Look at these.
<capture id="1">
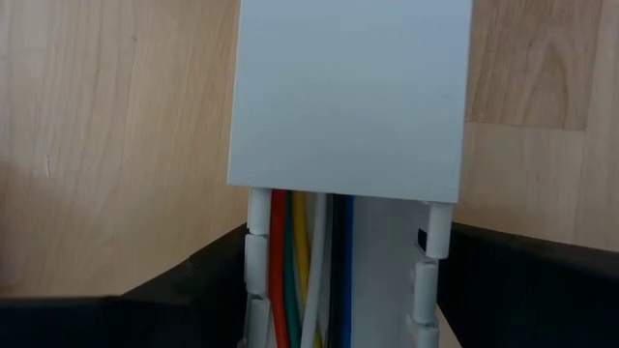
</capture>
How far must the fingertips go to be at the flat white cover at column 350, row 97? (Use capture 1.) Approx. 5.3 centimetres.
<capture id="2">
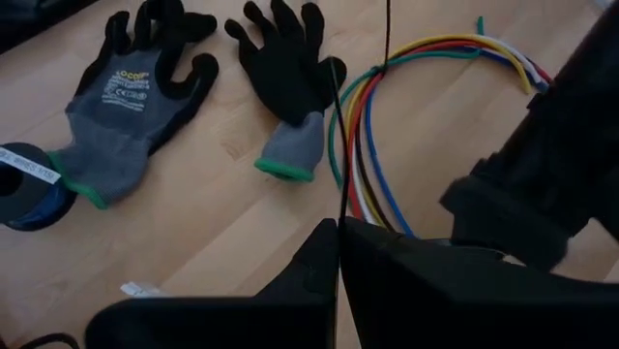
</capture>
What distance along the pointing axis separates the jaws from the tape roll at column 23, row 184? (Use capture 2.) Approx. 13.1 centimetres.
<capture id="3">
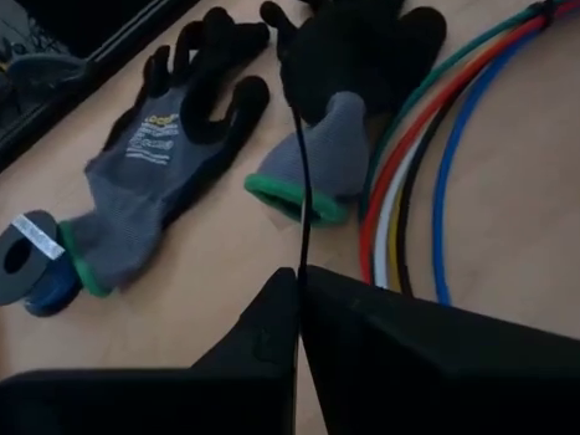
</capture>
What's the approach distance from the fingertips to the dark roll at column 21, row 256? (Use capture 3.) Approx. 14.9 centimetres.
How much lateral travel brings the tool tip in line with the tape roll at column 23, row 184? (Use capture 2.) Left by 23.9 centimetres.
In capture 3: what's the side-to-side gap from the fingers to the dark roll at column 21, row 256 Left by 17.6 centimetres.
